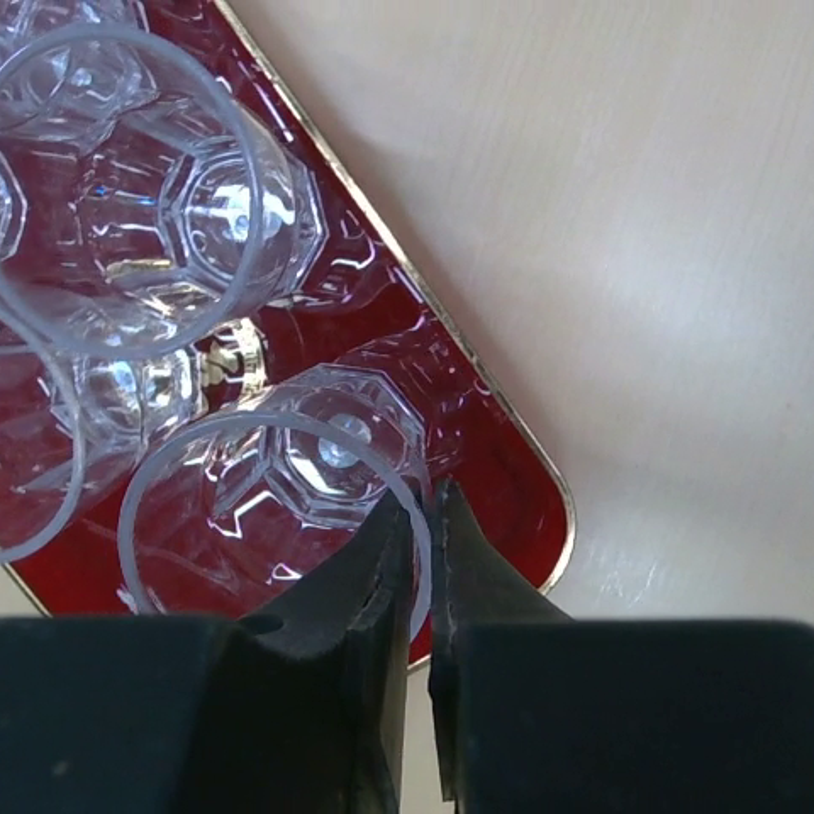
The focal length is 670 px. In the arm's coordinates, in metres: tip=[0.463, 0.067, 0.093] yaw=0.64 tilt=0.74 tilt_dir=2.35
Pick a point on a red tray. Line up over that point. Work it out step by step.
Red tray: at (516, 490)
Going straight down, the gripper lands at: (454, 450)
Gap right in the image ≈ 0.018 m
Gap up in the image ≈ -0.011 m
Image right, in the arm's axes = (cos(yaw), sin(yaw)) = (cos(0.64), sin(0.64)) = (0.802, 0.597)
Image up, in the arm's axes = (-sin(yaw), cos(yaw)) = (-0.597, 0.802)
Move = gap right × image right + gap up × image up = 0.018 × (0.802, 0.597) + (-0.011) × (-0.597, 0.802) = (0.021, 0.002) m
New position = tip + move = (0.463, 0.067) + (0.021, 0.002) = (0.484, 0.069) m
Distance to move = √(0.021² + 0.002²) = 0.021 m
Lined up already (within 0.02 m)? 0.021 ≥ 0.02, so no
